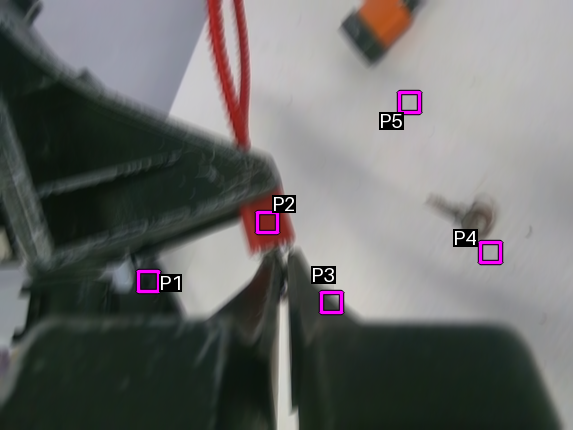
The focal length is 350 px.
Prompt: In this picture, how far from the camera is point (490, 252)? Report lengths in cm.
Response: 19.1 centimetres.

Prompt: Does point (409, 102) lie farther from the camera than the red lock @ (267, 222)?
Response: Yes.

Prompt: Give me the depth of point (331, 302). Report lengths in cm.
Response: 9.1 centimetres.

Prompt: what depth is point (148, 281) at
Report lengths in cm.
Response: 48.8 centimetres.

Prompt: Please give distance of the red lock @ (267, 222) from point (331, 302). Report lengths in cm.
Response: 5.3 centimetres.

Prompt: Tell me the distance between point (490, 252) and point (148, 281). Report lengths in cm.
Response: 43.4 centimetres.

